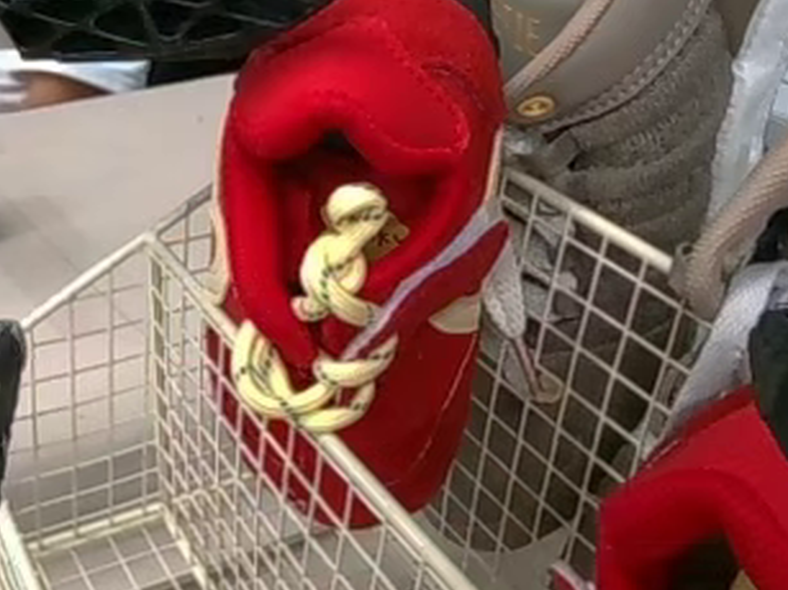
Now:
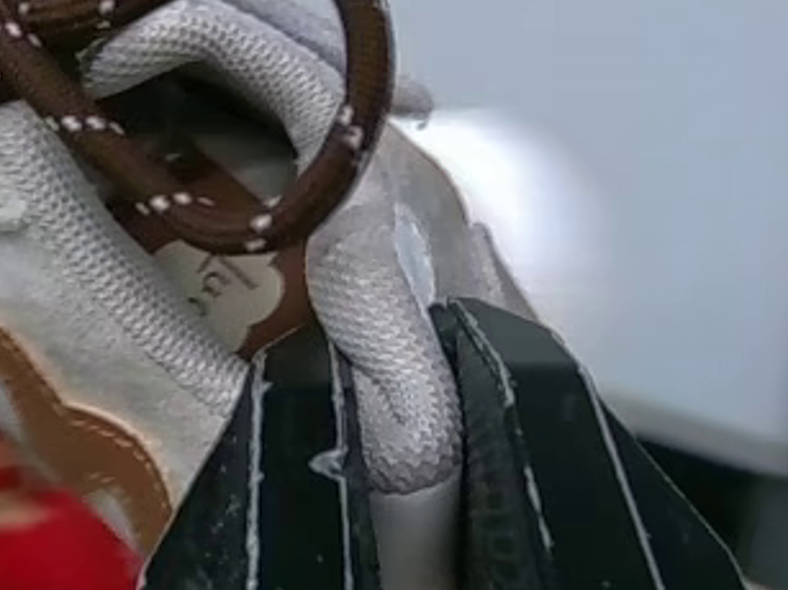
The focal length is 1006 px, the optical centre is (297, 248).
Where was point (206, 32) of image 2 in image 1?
moved
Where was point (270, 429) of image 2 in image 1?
on the gripper
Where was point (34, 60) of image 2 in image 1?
moved
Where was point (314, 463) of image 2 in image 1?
on the gripper
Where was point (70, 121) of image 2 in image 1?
moved
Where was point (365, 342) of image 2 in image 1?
moved
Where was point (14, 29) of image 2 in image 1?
moved
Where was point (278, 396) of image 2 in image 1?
on the gripper
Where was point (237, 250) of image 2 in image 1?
moved
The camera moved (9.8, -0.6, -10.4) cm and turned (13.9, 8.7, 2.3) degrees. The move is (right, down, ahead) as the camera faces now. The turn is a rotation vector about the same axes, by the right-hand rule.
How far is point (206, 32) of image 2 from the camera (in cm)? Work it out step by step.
In image 1: it moved, so can't triangulate
Estimated depth ≈ 9.0 cm
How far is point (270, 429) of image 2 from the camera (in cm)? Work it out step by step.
In image 1: it moves with the camera, so can't triangulate
Estimated depth ≈ 7.4 cm
